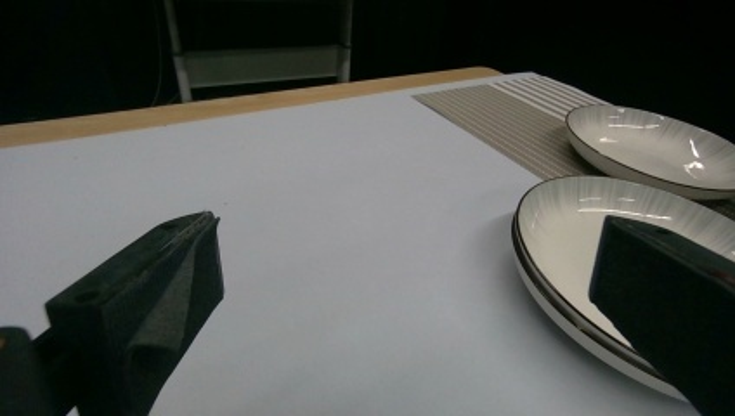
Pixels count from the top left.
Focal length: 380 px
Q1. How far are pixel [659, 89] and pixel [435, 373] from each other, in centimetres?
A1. 74.7 cm

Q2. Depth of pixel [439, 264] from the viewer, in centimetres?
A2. 26.5 cm

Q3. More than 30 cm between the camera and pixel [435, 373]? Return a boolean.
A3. false

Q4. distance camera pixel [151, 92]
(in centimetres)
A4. 151.0 cm

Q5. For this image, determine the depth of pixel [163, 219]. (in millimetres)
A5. 270 mm

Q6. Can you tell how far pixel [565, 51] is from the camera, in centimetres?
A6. 83.6 cm

